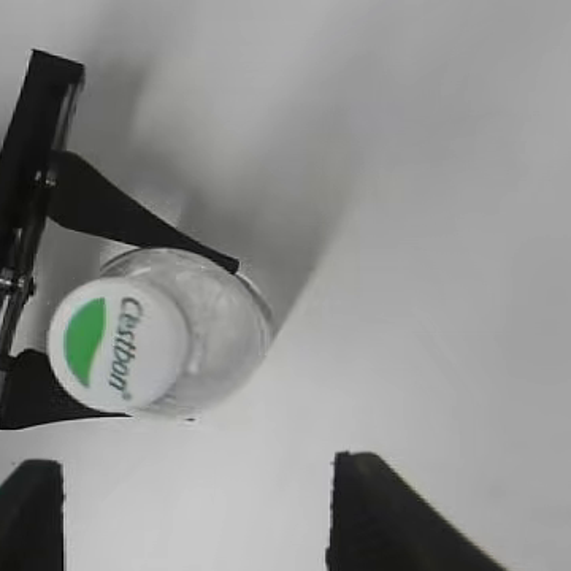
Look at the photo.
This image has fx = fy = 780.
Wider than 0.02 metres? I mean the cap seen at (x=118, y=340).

Yes.

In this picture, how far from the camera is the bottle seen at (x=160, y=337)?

About 18.3 centimetres.

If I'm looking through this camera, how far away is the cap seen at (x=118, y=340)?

About 18.1 centimetres.

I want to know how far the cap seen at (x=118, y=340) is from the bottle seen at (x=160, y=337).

About 1.0 centimetres.

